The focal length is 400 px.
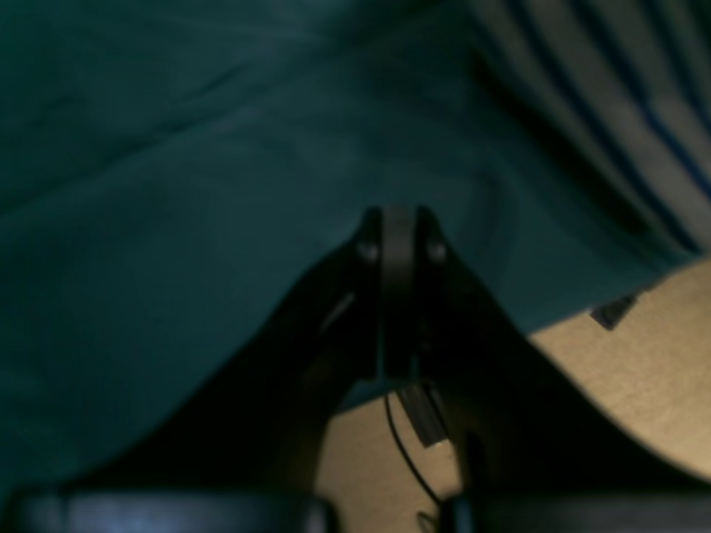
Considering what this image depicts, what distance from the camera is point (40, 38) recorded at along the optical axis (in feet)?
0.759

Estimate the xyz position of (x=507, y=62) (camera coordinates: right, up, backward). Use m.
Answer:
(0.072, 0.096, -0.183)

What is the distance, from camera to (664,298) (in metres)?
0.849

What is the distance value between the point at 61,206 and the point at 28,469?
153 mm

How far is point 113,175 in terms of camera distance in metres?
0.228

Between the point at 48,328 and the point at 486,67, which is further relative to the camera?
the point at 48,328

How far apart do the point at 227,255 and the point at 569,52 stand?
0.194 metres

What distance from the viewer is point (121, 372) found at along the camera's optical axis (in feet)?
0.765

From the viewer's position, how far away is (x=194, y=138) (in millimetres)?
218

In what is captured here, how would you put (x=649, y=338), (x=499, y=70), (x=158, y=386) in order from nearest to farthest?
(x=499, y=70) < (x=158, y=386) < (x=649, y=338)

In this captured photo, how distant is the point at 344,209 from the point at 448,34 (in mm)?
99

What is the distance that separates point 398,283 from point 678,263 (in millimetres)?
171

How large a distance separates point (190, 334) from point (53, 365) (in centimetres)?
8.4

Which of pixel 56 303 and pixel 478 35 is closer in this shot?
pixel 478 35

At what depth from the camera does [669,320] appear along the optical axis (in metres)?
0.851

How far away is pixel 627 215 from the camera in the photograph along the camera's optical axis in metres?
0.182

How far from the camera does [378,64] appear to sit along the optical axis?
20.0 centimetres

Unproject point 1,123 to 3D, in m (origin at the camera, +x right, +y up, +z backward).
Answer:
(-0.191, 0.078, -0.238)

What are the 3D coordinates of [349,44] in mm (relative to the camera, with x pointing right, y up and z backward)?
(-3, 110, -202)

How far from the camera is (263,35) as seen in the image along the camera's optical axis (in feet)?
0.688

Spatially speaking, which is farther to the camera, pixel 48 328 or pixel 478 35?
pixel 48 328

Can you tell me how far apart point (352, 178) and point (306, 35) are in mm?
75

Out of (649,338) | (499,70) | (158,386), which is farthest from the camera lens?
(649,338)
